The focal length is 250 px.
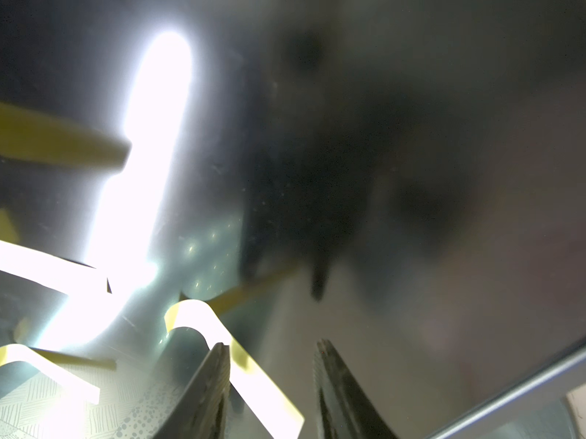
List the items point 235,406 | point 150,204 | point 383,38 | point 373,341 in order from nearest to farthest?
point 383,38 → point 150,204 → point 373,341 → point 235,406

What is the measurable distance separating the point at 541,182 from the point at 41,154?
15.7 cm

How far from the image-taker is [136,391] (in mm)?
152

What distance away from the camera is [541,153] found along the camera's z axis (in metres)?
0.072

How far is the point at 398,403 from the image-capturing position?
14.2cm

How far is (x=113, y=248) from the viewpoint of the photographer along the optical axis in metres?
0.093

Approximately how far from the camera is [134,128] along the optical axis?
72 millimetres

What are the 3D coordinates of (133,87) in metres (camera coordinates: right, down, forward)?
(-0.046, -0.036, 0.067)

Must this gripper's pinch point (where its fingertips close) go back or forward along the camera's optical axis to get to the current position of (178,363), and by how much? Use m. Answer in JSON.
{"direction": "forward", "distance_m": 0.035}

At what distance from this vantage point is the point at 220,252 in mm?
93

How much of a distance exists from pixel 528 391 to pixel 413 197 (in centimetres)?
11.4

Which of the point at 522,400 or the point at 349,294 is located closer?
the point at 349,294

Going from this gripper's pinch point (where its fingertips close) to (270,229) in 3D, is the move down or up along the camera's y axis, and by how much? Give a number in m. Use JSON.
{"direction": "up", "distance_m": 0.046}

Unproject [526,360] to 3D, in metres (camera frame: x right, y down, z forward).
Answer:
(0.098, 0.056, 0.116)

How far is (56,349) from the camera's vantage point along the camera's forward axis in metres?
0.132

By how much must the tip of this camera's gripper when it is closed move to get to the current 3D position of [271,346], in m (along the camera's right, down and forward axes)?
(-0.002, 0.008, 0.025)

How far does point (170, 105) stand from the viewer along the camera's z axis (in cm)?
6.9

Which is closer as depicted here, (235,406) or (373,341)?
(373,341)

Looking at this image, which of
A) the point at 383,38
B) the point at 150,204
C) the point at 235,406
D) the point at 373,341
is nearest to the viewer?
the point at 383,38

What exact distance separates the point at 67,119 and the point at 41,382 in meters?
0.184

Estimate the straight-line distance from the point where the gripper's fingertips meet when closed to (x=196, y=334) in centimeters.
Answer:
4.5

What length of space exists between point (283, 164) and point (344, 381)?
6.4 centimetres

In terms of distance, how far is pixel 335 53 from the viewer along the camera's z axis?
0.203 feet

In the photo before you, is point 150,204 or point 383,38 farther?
point 150,204

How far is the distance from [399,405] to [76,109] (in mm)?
193

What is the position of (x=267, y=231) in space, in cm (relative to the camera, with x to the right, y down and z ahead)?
(-1.0, 0.4, 8.8)
